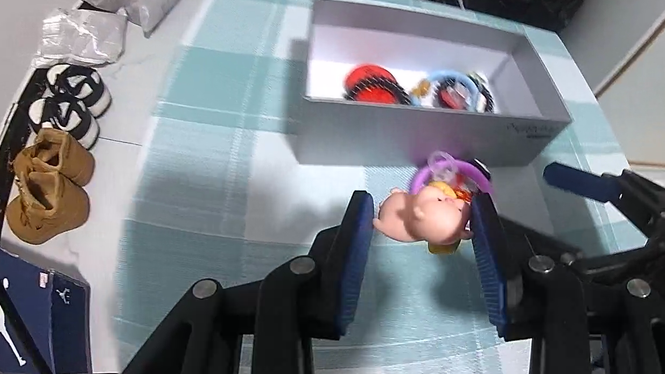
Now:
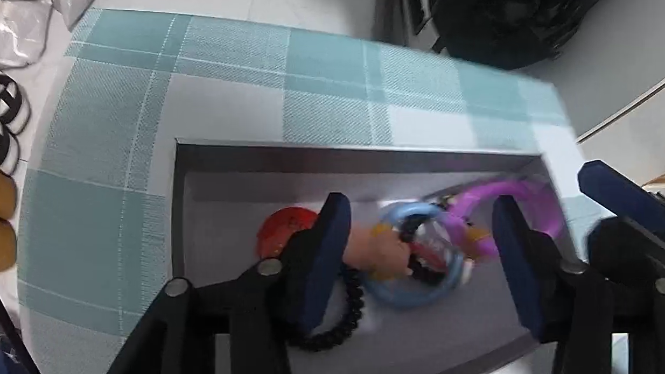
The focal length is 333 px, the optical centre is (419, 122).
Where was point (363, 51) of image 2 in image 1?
[408, 3]
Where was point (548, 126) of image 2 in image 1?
[554, 57]
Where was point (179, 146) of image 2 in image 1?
[314, 0]
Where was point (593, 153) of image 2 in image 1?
[616, 111]
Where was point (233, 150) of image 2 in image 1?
[342, 6]
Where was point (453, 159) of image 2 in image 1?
[462, 29]
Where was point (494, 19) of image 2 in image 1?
out of view
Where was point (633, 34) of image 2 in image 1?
out of view
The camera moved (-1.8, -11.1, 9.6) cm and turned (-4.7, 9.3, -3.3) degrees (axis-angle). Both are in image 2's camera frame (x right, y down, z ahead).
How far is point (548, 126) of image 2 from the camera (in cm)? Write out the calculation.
Match in image 1: (554, 57)
Lens distortion: too large to triangulate
Depth ≈ 30.8 cm
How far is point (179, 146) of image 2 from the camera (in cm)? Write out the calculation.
Match in image 1: (314, 0)
Lens distortion: too large to triangulate
Depth ≈ 8.9 cm
